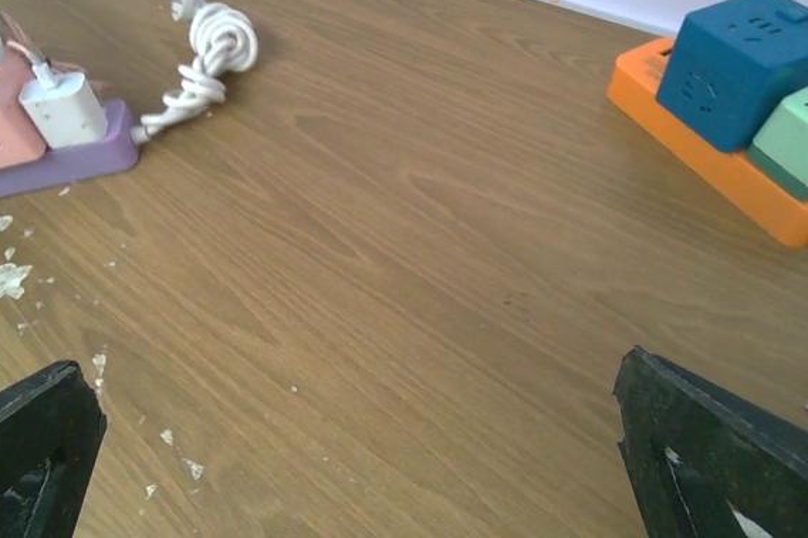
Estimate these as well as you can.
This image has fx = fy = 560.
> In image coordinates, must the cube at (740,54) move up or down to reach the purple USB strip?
down
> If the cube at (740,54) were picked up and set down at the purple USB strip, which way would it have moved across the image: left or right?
left
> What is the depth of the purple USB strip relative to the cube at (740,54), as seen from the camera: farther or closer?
farther
